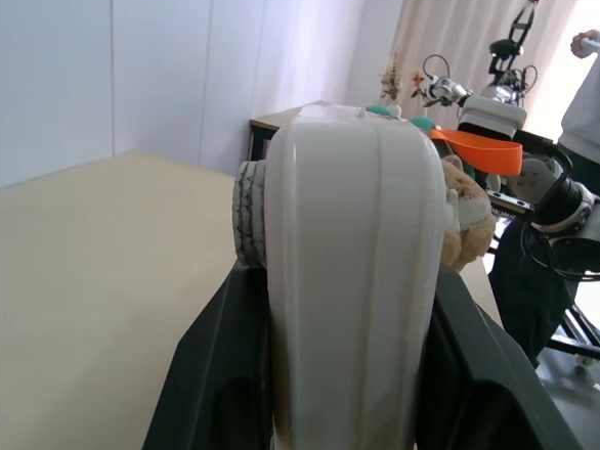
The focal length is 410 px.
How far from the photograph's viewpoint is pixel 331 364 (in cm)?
6.2

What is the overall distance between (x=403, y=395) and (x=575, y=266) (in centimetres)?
42.2

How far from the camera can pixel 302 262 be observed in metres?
0.060

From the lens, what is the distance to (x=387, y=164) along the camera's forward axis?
61 mm

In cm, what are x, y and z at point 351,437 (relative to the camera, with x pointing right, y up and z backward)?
(0.8, -3.5, -6.5)

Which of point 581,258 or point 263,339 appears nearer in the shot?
point 263,339

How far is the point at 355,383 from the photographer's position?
0.205 feet

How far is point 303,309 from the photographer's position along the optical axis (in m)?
0.061

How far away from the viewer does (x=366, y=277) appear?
0.197 ft

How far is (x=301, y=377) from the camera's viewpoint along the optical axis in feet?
0.206

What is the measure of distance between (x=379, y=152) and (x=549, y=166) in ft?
1.166

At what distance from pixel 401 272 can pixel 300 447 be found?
0.114ft

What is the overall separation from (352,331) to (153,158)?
34.95 inches

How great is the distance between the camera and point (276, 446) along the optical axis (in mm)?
71

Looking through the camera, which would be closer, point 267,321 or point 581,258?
point 267,321

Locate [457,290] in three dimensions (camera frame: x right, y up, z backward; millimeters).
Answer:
(27, -11, -69)

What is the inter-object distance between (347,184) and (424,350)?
0.029 metres

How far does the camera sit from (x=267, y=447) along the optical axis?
62mm

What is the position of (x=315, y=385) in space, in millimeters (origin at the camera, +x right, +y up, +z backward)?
(2, -25, -63)

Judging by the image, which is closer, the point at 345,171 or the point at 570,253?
the point at 345,171
